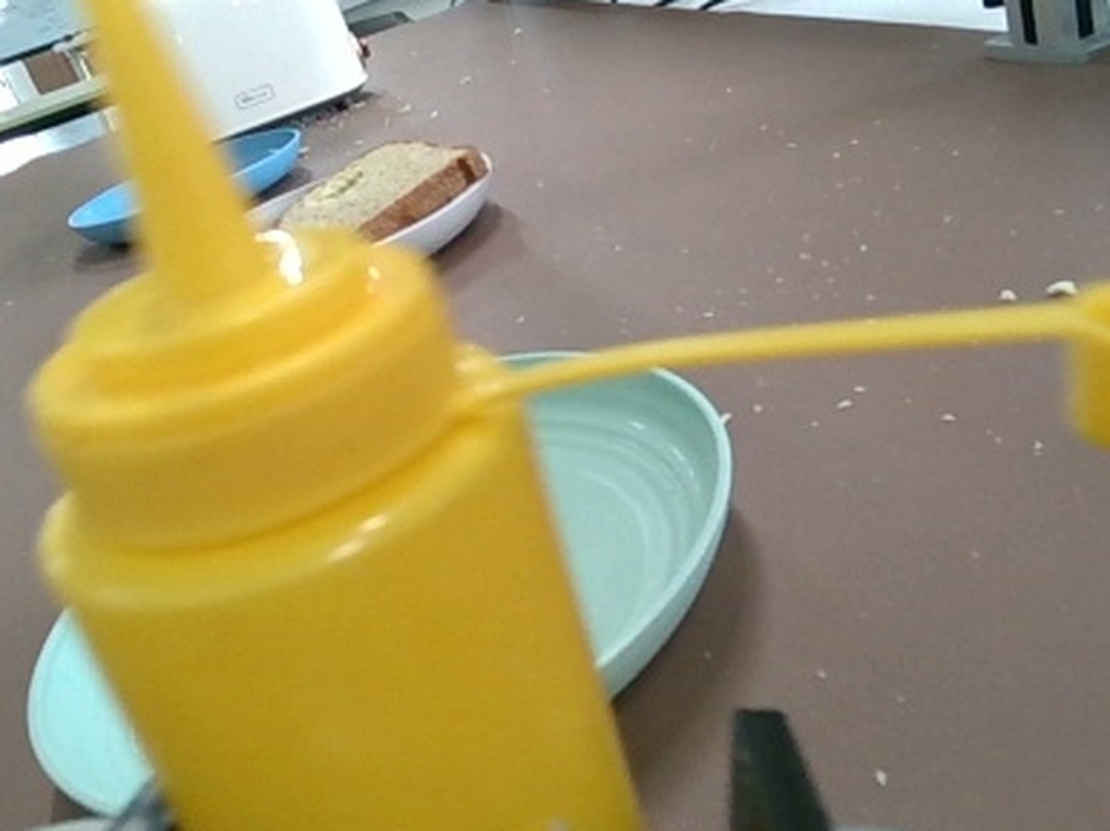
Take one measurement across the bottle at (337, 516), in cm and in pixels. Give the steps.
True size ≈ 4.1 cm
Opposite edges: (57, 597), (533, 461)
Size in pixels = sqrt((533 - 57)^2 + (597 - 461)^2) = 495 px
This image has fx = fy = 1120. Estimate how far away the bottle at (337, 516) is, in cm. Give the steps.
Distance from the camera = focal length * true size / size in pixels = 1120 * 4.1 / 495 = 9.3 cm
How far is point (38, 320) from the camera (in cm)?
74.1
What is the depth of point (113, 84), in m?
0.085
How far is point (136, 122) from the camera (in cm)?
8.5
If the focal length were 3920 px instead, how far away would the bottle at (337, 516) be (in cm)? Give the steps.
Distance from the camera = focal length * true size / size in pixels = 3920 * 4.1 / 495 = 32.5 cm
